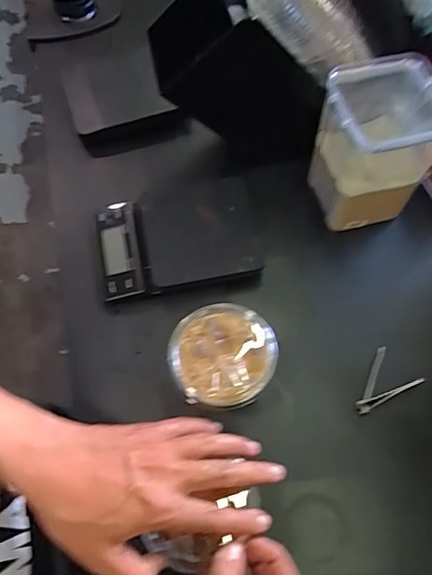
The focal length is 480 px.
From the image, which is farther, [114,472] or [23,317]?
[23,317]

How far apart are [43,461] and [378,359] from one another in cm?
35.4

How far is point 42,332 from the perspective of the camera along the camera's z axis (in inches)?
60.65

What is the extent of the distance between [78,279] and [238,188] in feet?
3.705

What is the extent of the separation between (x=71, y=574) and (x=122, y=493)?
18.70 inches

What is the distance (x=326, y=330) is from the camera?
1.800 feet

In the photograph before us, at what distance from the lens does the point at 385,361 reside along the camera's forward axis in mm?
530

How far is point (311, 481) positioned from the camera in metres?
0.470

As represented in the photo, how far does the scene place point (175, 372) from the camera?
1.351ft

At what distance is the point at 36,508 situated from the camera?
1.092ft

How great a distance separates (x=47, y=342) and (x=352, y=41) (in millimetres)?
1310

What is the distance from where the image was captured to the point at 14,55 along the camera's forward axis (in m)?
2.143

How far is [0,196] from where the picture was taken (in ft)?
5.914

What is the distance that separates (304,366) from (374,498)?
0.149 meters

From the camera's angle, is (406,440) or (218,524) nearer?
(218,524)

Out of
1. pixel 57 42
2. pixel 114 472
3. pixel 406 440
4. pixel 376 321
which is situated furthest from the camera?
pixel 57 42

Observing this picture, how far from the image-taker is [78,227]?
1.718 m

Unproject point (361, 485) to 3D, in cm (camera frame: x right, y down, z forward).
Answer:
(14.5, 19.7, 46.7)

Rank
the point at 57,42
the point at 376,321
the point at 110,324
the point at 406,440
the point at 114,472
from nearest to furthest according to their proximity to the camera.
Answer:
1. the point at 114,472
2. the point at 406,440
3. the point at 376,321
4. the point at 57,42
5. the point at 110,324

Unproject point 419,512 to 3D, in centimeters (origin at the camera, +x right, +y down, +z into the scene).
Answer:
(19.7, 21.8, 45.1)

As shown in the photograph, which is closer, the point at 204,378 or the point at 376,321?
the point at 204,378

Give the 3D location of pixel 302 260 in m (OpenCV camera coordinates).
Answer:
(0.106, -0.033, 0.583)

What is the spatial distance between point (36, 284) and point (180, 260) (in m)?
1.202
